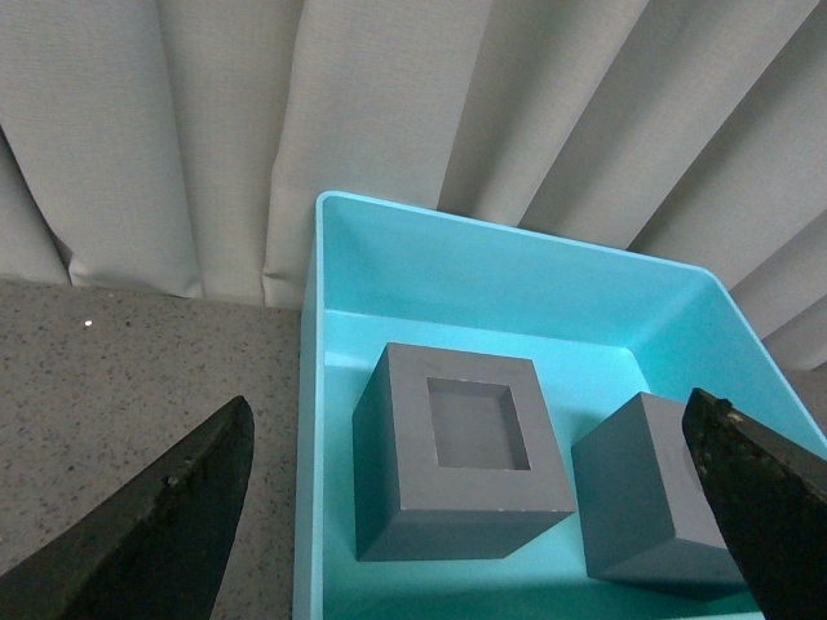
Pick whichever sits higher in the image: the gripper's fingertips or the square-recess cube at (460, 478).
the gripper's fingertips
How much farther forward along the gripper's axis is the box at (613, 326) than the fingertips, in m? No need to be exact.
0.30 meters
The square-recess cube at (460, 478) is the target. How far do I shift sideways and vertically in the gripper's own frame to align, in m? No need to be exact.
0.01 meters right, 0.11 meters down
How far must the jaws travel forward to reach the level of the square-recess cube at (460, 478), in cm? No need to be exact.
9 centimeters
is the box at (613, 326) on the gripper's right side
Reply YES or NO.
YES
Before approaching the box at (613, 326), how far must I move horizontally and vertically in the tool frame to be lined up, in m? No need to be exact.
0.16 meters right, 0.16 meters down
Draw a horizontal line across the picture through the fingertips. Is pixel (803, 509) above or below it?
below
